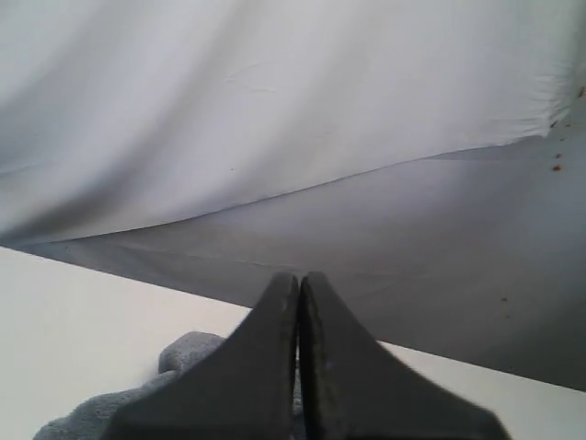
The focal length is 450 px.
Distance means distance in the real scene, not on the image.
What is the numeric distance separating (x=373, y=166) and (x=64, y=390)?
1.854ft

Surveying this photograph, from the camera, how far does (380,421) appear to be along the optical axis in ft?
0.176

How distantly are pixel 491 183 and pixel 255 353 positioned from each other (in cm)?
76.4

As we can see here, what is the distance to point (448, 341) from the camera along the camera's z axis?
3.010 ft

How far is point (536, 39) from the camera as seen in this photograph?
614mm

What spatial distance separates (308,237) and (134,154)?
1.295 feet

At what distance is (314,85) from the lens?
75.8 cm

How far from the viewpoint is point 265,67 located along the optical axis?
2.533 feet

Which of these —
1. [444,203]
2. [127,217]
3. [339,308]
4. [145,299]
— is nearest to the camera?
[339,308]

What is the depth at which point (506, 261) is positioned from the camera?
81.6cm

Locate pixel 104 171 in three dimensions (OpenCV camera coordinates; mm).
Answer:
(-401, -103, 966)

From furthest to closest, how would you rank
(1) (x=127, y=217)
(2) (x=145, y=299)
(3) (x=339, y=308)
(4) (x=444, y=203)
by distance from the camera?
1. (1) (x=127, y=217)
2. (4) (x=444, y=203)
3. (2) (x=145, y=299)
4. (3) (x=339, y=308)

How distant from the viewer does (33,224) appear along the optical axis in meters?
1.103

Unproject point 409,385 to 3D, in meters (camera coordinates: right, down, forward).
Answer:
(0.017, 0.024, 0.066)

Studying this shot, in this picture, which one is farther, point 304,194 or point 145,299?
point 304,194

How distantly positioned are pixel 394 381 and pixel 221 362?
2.7 centimetres

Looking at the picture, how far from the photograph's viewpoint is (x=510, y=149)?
722mm

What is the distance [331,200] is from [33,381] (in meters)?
0.543

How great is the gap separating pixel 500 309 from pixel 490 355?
10.1cm

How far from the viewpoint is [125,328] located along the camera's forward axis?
2.016 ft

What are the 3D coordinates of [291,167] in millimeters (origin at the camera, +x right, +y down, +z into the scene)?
(-3, -100, 849)

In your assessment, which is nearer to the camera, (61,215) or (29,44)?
(29,44)

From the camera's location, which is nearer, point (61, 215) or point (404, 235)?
point (404, 235)
